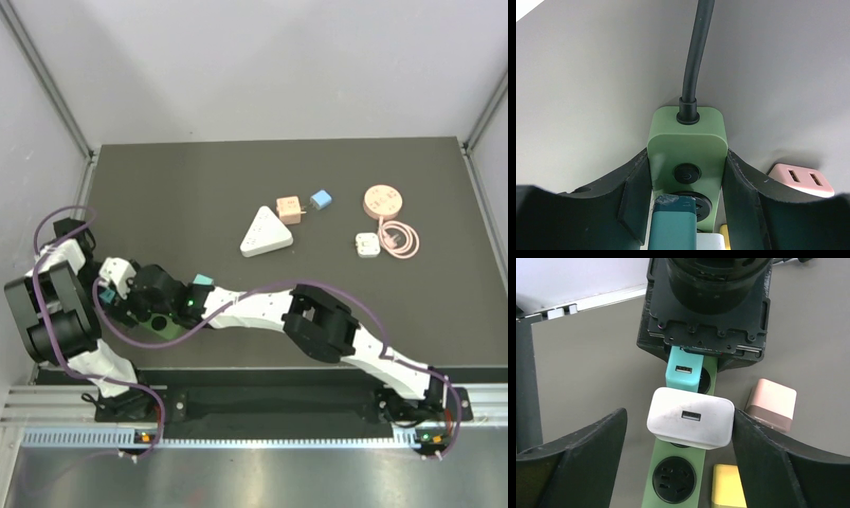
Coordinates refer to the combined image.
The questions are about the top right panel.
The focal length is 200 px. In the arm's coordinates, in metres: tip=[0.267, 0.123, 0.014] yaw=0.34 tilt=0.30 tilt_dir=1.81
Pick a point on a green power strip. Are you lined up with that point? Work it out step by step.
Green power strip: at (685, 137)
Going straight down, the gripper lands at: (686, 151)
Gap right in the image ≈ -0.001 m
Gap up in the image ≈ 0.031 m
Image right, in the arm's axes = (cos(yaw), sin(yaw)) = (cos(0.34), sin(0.34)) = (0.943, 0.333)
Image up, in the arm's axes = (-sin(yaw), cos(yaw)) = (-0.333, 0.943)
Move = gap right × image right + gap up × image up = -0.001 × (0.943, 0.333) + 0.031 × (-0.333, 0.943) = (-0.011, 0.029) m
Target = tip + move = (0.267, 0.123) + (-0.011, 0.029) = (0.256, 0.152) m
Distance to move = √((-0.011)² + 0.029²) = 0.031 m
Lined up (within 0.02 m)? 0.031 ≥ 0.02, so no
